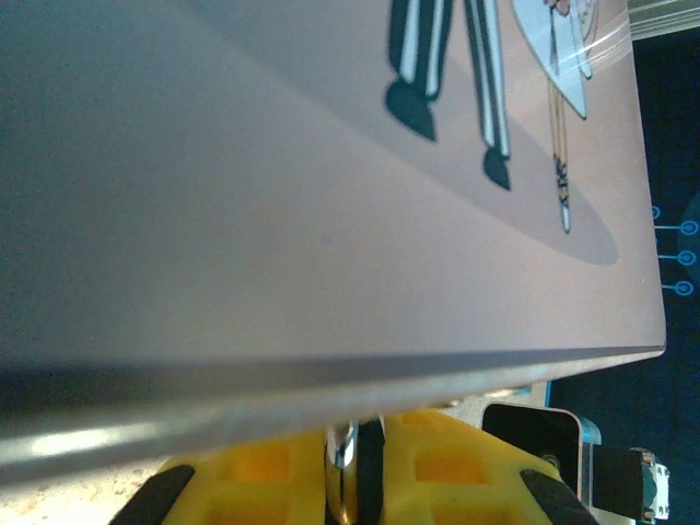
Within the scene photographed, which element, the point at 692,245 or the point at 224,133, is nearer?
the point at 224,133

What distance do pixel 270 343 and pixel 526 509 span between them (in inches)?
1.57

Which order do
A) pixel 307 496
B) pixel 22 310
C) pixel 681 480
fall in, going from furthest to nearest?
pixel 681 480
pixel 307 496
pixel 22 310

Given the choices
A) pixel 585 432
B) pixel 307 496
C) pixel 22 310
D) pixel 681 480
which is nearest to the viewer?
pixel 22 310

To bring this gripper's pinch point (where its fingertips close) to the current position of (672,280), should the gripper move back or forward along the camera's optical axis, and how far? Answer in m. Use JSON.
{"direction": "forward", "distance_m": 0.419}

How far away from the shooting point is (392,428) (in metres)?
0.073

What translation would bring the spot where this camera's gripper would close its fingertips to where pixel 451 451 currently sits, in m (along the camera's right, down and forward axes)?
(0.015, -0.003, -0.024)

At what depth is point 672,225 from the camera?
51.7cm

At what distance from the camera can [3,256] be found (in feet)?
0.087

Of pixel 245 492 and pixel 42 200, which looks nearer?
pixel 42 200

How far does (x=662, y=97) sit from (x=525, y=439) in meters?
0.557

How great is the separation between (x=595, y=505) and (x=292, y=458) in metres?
0.146

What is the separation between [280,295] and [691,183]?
63.7cm

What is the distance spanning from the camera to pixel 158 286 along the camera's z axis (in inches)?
1.30

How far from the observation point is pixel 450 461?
0.069 meters

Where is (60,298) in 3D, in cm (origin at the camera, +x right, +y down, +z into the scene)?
(-1.9, 0.2, 2.8)

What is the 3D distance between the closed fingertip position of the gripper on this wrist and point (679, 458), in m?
0.589

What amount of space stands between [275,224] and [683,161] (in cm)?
64.3

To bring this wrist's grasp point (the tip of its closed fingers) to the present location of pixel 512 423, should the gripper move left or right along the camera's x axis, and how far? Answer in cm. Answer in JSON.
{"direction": "right", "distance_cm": 7.0}

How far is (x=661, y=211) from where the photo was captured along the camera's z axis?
52.5 centimetres

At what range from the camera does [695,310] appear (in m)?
0.497

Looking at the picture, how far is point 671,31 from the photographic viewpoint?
1.713 ft

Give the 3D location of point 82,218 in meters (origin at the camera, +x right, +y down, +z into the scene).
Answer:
(-0.019, -0.003, 0.030)

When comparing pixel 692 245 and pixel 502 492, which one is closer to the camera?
pixel 502 492

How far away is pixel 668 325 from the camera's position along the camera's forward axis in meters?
0.511

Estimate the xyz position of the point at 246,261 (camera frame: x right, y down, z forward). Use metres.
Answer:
(-0.009, 0.000, 0.039)

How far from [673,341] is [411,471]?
590 millimetres
